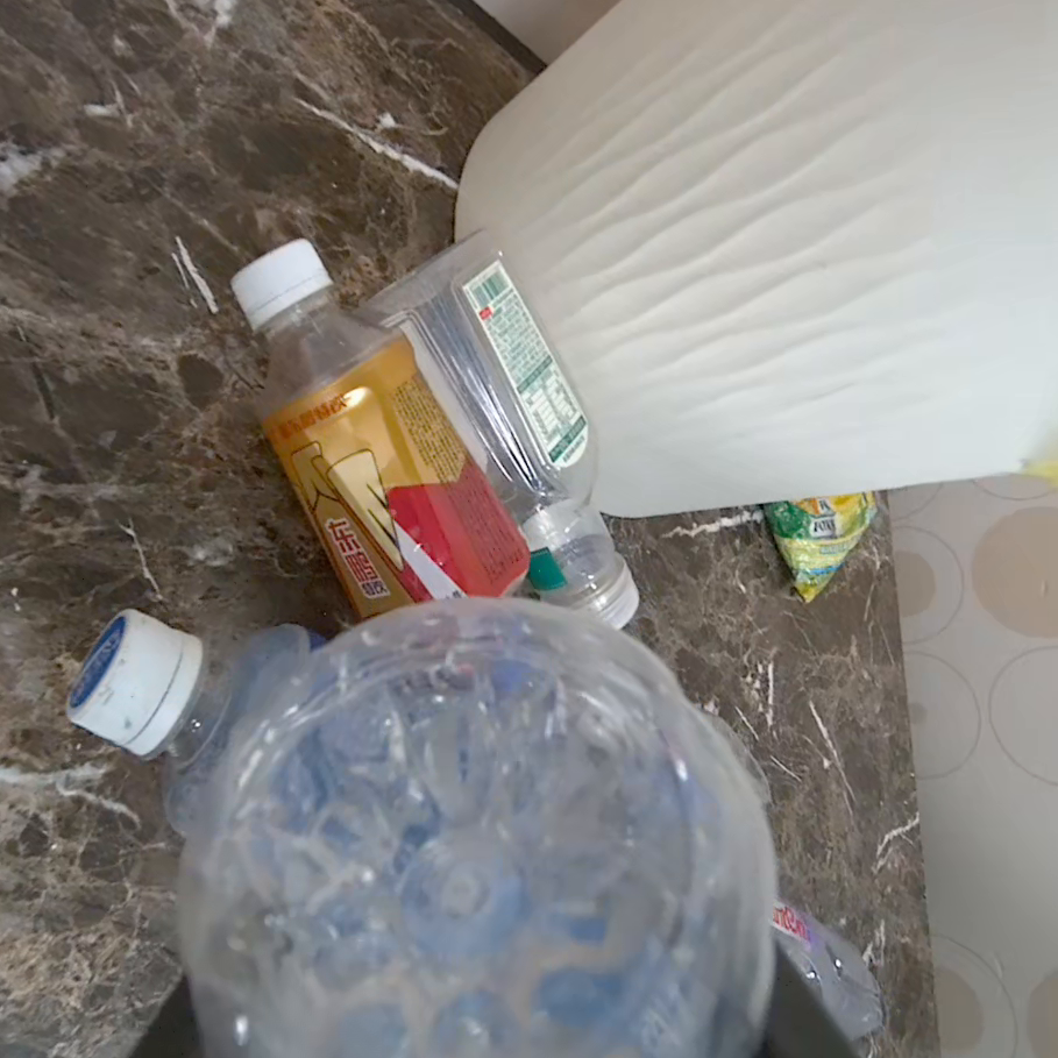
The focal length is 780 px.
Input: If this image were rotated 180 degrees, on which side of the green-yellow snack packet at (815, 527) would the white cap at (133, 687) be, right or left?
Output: right
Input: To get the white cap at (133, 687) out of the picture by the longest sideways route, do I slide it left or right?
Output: right
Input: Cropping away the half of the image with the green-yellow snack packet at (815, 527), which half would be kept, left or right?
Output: left
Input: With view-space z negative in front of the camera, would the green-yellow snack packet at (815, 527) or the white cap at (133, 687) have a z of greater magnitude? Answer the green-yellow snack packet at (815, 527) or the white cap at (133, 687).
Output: the green-yellow snack packet
